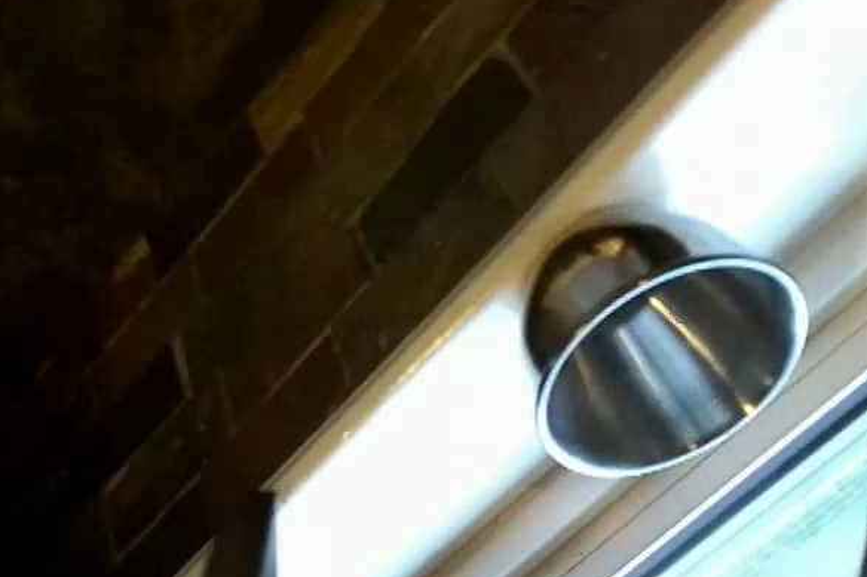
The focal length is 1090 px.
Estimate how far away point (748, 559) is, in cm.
46.2
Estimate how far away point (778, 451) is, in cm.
41.5
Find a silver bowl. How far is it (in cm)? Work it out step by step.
Location: (668, 318)
Endpoints: (532, 356), (806, 319)
Apparent size = √((806 - 532)² + (356 - 319)²) = 276 px
Physical size ≈ 8.6 cm
Depth = focal length × physical size / apparent size = 1090 × 8.6 / 276 = 34.0 cm
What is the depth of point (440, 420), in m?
0.416
